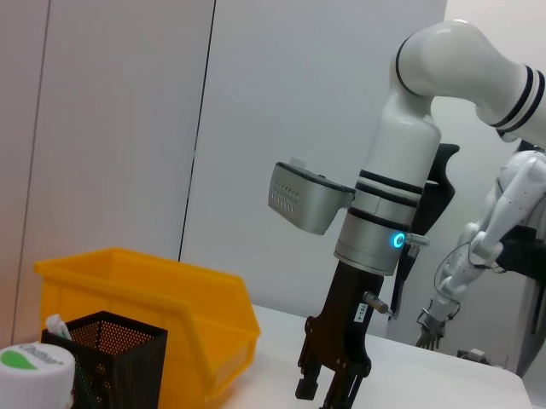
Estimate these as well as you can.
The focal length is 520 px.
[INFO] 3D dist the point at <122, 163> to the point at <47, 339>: 15.2 inches
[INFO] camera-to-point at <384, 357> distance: 30.4 inches
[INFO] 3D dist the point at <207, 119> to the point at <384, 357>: 19.9 inches
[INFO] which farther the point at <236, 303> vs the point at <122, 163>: the point at <122, 163>
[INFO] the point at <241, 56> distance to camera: 36.3 inches
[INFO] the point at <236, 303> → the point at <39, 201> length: 10.1 inches
